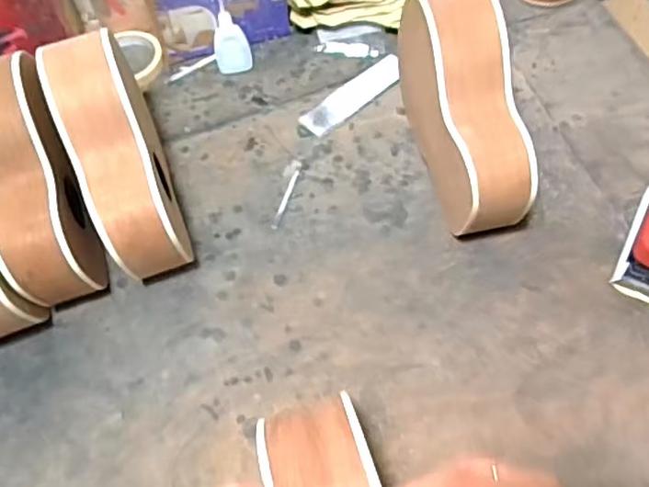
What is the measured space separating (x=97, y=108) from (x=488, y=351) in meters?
0.43

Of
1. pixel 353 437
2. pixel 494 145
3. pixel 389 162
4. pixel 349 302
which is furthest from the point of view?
pixel 389 162

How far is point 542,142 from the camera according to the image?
0.70 meters

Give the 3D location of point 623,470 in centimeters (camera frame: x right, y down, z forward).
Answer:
(25.8, 19.6, 52.9)

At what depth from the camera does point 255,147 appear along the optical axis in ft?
2.37

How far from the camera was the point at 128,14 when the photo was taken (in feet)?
2.63

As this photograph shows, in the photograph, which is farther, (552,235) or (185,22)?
(185,22)

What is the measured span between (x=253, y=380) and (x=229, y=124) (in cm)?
32.1

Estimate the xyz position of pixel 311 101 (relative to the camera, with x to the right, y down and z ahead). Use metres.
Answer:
(-0.016, -0.172, 0.745)

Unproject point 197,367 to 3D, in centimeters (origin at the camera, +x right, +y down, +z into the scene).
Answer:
(-12.5, 12.1, 60.0)

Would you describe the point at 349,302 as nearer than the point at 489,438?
No

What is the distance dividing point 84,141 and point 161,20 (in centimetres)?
24.6

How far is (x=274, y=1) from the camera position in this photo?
0.75 m

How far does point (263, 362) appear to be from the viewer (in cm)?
59.9

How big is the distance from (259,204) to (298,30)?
0.866 ft

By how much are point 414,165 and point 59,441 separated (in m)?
0.46

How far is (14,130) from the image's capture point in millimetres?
544

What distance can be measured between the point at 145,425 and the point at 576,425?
393mm

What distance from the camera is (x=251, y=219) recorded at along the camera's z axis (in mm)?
673

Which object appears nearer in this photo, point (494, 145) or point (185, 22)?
point (494, 145)

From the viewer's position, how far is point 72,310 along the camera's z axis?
64.0cm

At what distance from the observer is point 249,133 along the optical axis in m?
0.73

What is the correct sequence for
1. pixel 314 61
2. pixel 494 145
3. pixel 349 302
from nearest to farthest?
pixel 494 145 < pixel 349 302 < pixel 314 61
